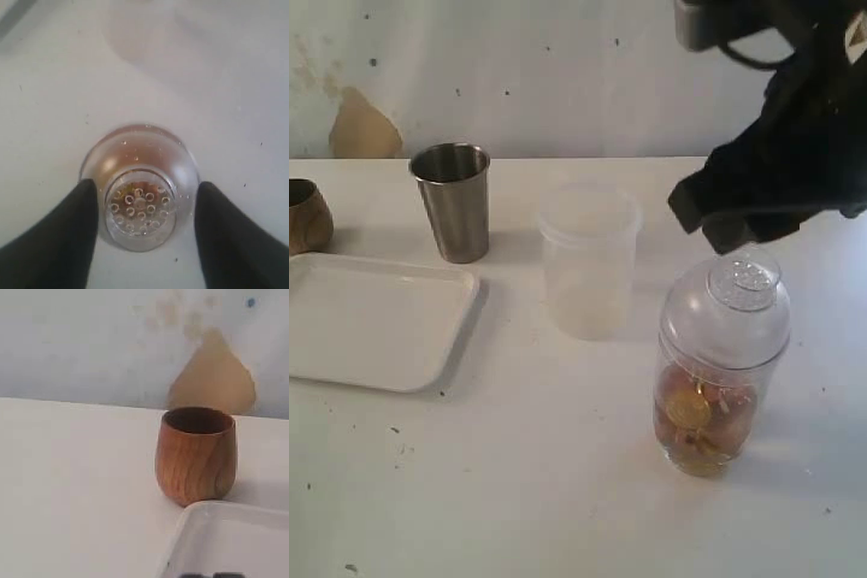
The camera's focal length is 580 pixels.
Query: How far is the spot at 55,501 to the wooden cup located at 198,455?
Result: approx. 14.2 centimetres
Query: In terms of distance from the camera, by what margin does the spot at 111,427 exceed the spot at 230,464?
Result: approx. 19.1 centimetres
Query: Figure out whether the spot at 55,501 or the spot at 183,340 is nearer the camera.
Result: the spot at 55,501
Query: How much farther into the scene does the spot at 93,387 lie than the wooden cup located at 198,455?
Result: approx. 31.8 centimetres
